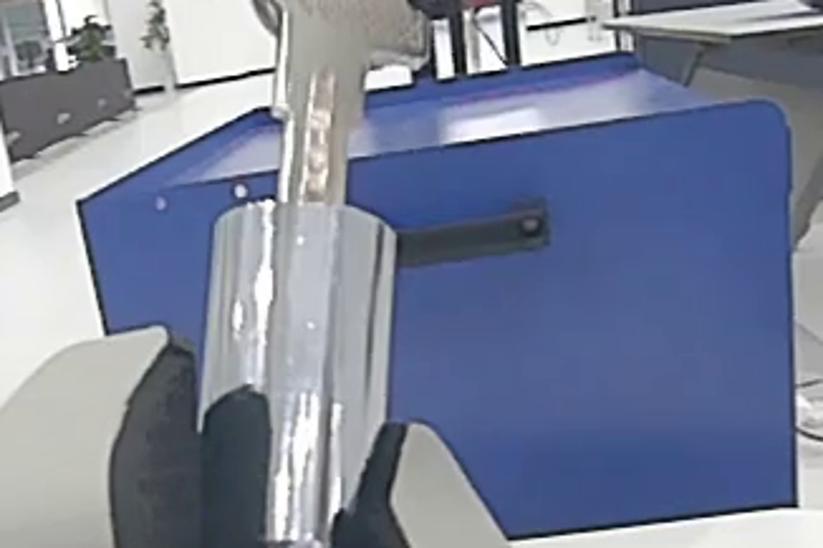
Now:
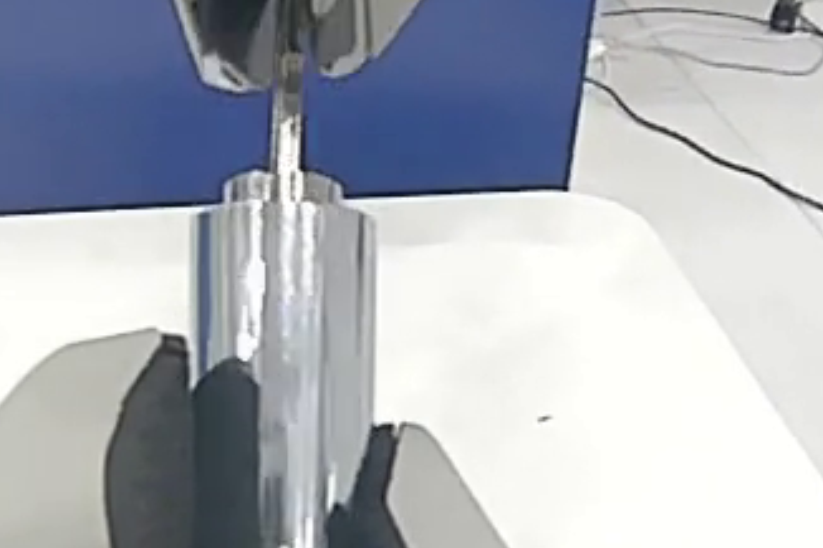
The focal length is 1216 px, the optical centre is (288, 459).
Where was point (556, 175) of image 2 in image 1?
[781, 497]
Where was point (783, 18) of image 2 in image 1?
out of view
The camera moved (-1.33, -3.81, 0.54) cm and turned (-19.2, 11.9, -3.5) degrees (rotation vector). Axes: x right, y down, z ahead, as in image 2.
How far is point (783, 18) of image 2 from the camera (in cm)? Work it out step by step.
Same point in image 1: out of view, so can't triangulate
Depth ≈ 244.6 cm
